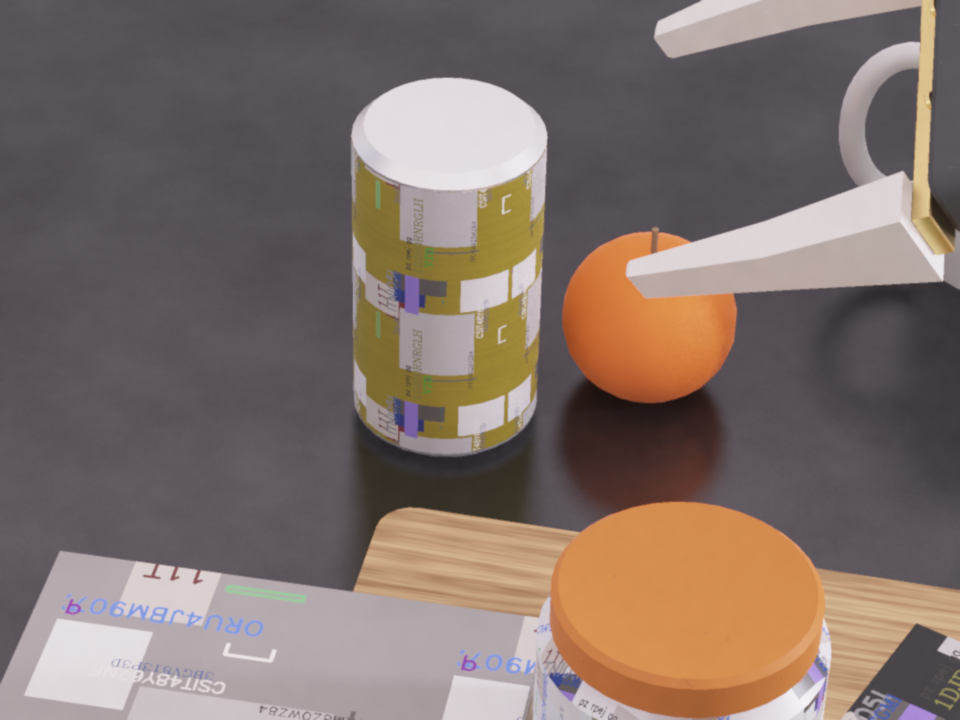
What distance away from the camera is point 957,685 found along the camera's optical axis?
535 millimetres

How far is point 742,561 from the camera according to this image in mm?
821

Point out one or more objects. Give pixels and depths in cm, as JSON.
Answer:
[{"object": "jar", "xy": [682, 621], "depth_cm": 80.1}]

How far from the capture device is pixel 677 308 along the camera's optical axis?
1.010m

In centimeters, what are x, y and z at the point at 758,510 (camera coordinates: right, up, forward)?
(9.7, -5.2, 100.2)

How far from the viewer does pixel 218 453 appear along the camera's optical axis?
102.0cm

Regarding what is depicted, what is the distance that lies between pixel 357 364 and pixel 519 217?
0.093 metres

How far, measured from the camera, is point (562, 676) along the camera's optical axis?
0.808 m

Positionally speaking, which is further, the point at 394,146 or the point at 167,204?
the point at 167,204

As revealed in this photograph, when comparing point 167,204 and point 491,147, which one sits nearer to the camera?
point 491,147

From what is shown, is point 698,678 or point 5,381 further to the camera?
point 5,381

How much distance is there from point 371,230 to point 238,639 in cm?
15.0

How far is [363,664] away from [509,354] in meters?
0.143

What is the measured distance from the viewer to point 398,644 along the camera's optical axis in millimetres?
911

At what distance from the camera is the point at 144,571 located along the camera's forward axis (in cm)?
93.6

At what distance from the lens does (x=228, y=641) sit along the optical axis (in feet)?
2.989

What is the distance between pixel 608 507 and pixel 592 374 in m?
0.054

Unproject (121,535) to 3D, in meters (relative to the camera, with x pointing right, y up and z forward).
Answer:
(-0.123, -0.060, 0.985)
